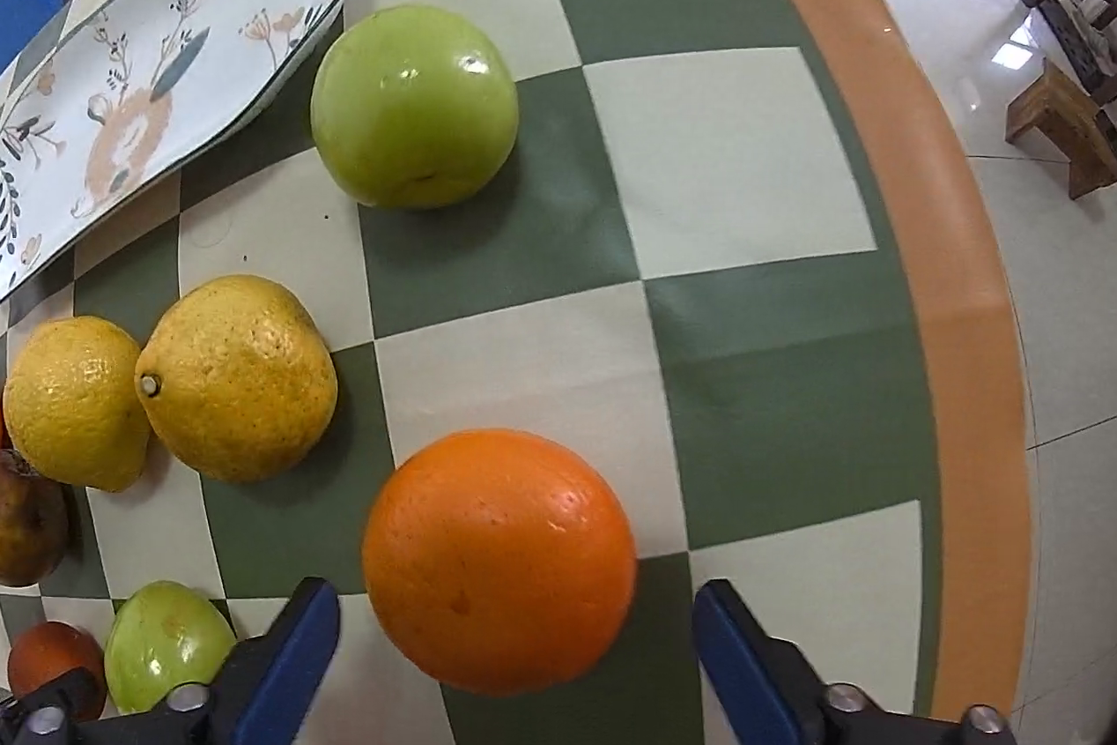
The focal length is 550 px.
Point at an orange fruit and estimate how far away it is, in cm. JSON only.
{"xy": [496, 548], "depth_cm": 10.7}
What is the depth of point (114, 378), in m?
0.14
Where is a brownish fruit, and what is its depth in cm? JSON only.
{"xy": [65, 640], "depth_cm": 17.2}
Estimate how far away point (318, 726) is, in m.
0.17
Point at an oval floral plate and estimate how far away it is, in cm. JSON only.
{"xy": [182, 59], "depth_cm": 16.1}
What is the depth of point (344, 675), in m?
0.16
